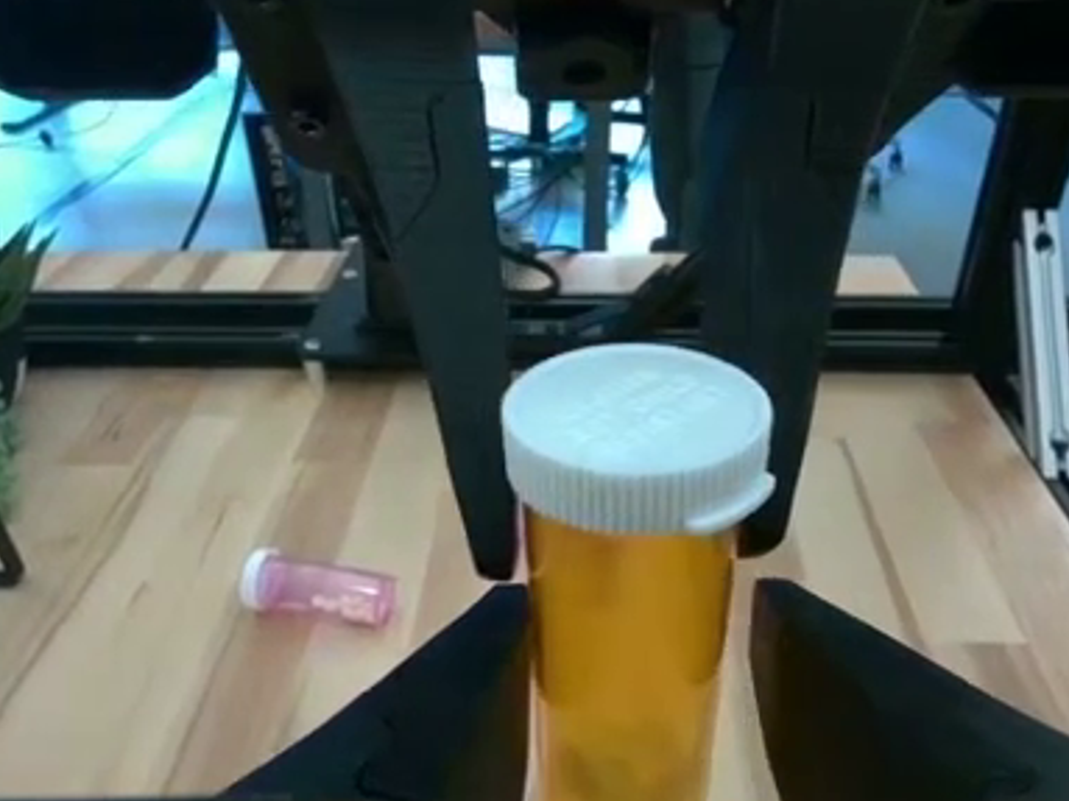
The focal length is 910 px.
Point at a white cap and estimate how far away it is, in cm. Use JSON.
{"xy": [634, 417], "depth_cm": 8.6}
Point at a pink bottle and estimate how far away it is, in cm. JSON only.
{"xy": [286, 584], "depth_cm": 39.6}
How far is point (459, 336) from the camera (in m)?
0.10
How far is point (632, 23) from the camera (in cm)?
14.4
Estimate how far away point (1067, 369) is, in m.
0.50
